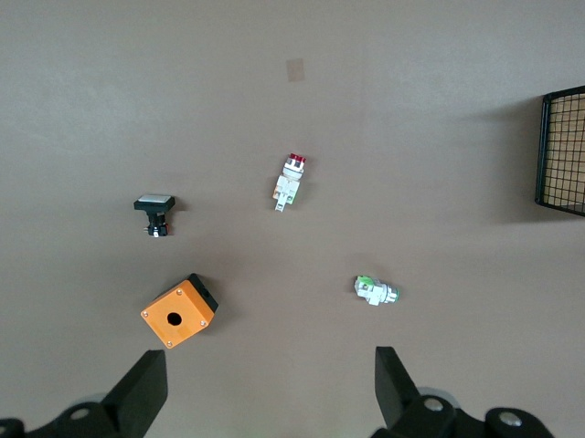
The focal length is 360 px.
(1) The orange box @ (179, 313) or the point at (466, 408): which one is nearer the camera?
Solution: the orange box @ (179, 313)
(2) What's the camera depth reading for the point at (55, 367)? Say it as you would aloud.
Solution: sixty-one centimetres
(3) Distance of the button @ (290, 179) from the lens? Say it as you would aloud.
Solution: fifty centimetres
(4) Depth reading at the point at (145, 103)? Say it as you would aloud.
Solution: fifty-one centimetres
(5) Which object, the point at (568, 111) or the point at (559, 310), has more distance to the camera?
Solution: the point at (559, 310)
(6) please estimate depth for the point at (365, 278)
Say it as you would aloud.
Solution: fifty-four centimetres
